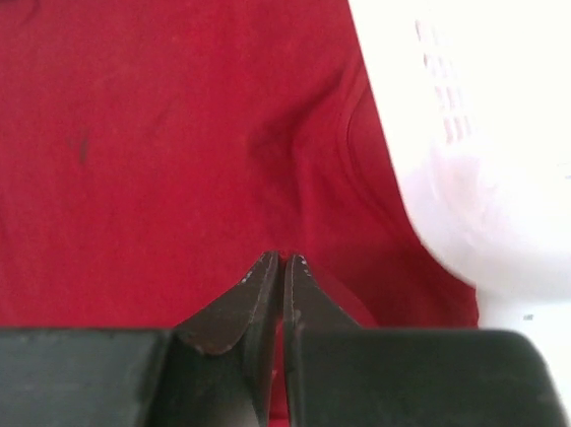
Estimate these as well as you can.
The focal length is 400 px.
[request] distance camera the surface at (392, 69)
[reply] about 11.7 cm
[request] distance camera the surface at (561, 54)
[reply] about 17.5 cm
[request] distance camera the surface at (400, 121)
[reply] about 11.7 cm
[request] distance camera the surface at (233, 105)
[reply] about 24.4 cm
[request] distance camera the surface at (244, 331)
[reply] about 7.9 cm
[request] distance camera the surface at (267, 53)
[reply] about 22.8 cm
